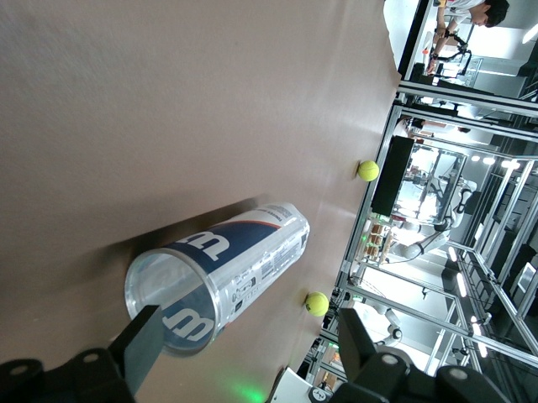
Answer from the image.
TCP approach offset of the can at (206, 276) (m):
0.043
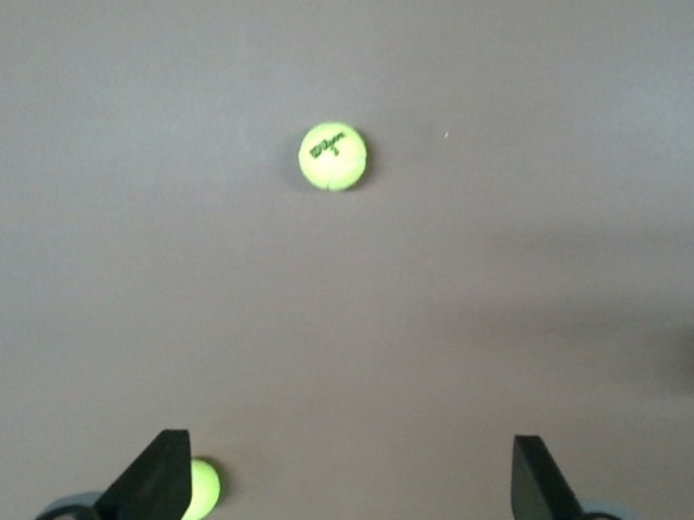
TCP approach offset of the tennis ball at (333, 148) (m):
0.390
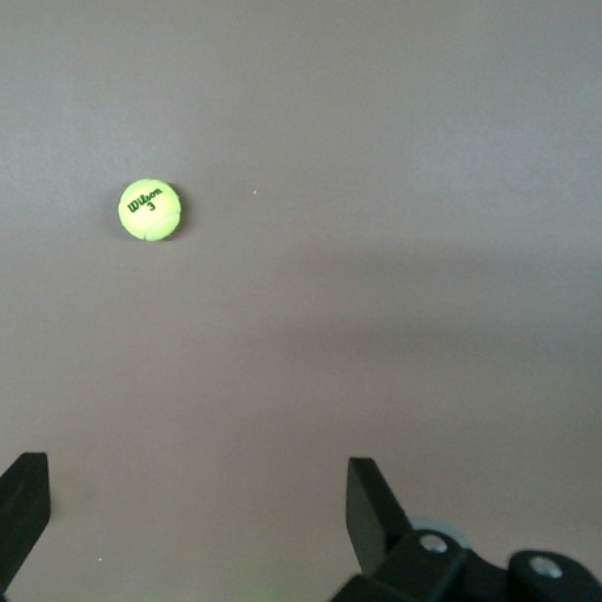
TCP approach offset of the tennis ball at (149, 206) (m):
0.396
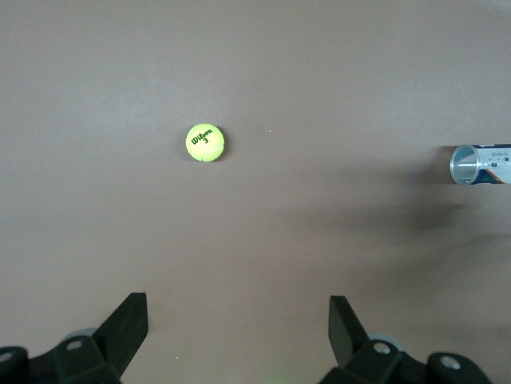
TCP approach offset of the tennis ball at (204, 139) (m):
0.389
